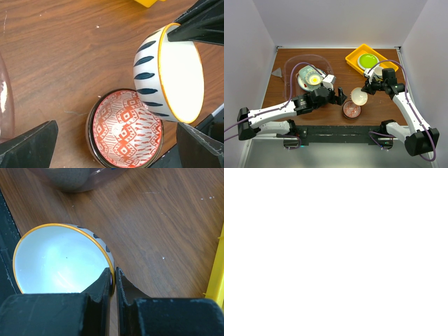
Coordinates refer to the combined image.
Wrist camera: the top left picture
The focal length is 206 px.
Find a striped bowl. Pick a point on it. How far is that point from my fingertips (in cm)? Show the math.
Where the fingertips would meet: at (115, 128), depth ≈ 14.8 cm
Striped bowl: at (171, 79), depth ≈ 24.6 cm
Ahead = object depth - fingertip depth = 24.6 - 14.8 = 9.8 cm
Right of the fingertips ≈ 6.1 cm
Down from the fingertips ≈ -4.2 cm
Distance = √(ahead² + right² + down²) = √(9.8² + 6.1² + (-4.2)²) = 12.3 cm
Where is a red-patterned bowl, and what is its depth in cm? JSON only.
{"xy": [125, 130], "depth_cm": 36.2}
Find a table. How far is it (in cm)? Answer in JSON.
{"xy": [60, 45], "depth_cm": 36.2}
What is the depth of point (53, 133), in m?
0.14
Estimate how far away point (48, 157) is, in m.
0.13
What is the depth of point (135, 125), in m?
0.37
